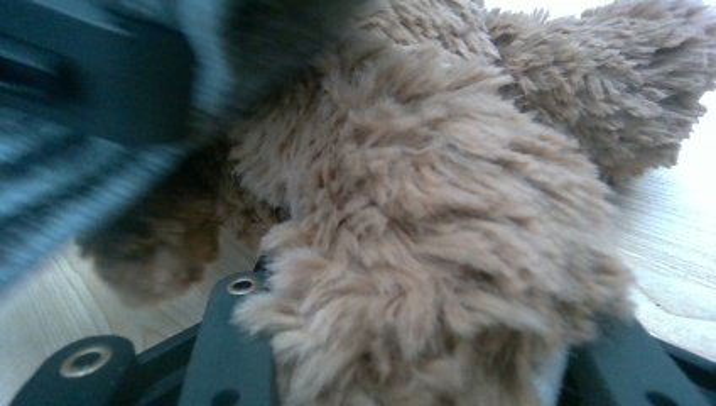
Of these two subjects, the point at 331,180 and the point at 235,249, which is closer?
the point at 331,180

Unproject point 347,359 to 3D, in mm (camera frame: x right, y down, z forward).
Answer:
(-2, 24, 57)

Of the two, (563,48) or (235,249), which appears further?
(235,249)

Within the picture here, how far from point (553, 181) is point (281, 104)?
0.189ft

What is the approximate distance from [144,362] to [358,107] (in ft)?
0.20

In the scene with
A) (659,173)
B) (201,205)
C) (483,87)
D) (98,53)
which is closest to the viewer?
(98,53)

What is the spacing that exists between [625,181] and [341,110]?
5.81 inches

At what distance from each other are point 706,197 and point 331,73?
0.16 meters

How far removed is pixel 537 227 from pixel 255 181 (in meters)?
0.06

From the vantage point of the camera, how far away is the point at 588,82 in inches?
4.68

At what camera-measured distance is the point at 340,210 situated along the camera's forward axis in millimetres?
69

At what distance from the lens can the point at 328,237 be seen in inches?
2.68

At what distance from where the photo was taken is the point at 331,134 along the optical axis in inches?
2.97

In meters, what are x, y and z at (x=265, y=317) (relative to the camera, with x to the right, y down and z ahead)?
(-0.016, 0.020, 0.064)

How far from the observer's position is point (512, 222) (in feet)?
0.20

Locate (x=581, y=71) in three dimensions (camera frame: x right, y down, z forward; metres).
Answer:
(0.073, -0.042, 0.118)

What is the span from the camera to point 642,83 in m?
0.12

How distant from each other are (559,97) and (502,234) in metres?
0.08

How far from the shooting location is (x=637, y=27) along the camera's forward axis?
119 millimetres

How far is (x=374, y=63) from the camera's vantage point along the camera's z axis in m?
0.08

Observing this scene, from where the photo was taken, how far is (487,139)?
6.9 cm

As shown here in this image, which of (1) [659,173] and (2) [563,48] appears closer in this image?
(2) [563,48]

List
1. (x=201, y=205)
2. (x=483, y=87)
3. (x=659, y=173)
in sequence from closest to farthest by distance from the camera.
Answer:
(x=483, y=87)
(x=201, y=205)
(x=659, y=173)
